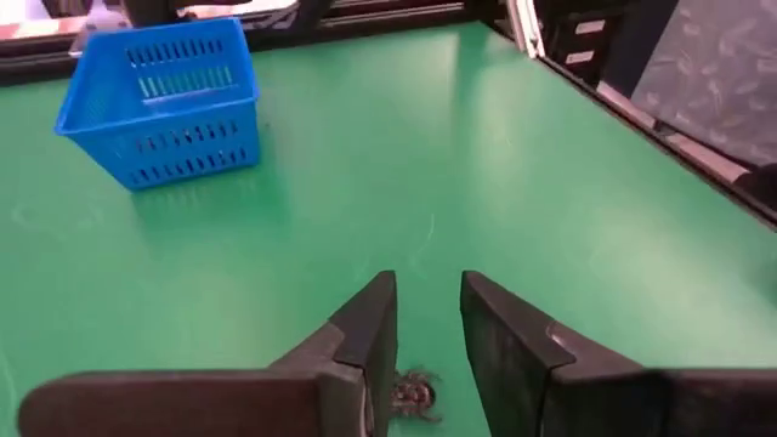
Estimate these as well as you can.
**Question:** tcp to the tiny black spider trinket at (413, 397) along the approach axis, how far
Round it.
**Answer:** Approx. 4 cm

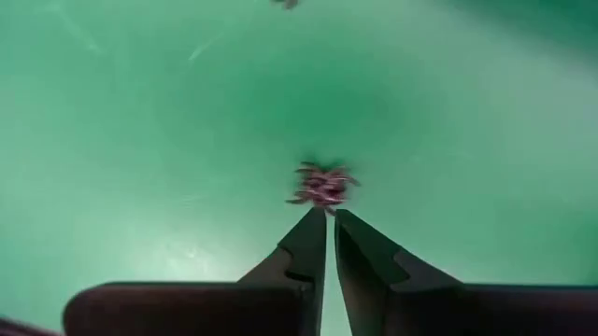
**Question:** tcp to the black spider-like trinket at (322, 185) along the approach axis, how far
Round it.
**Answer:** Approx. 4 cm

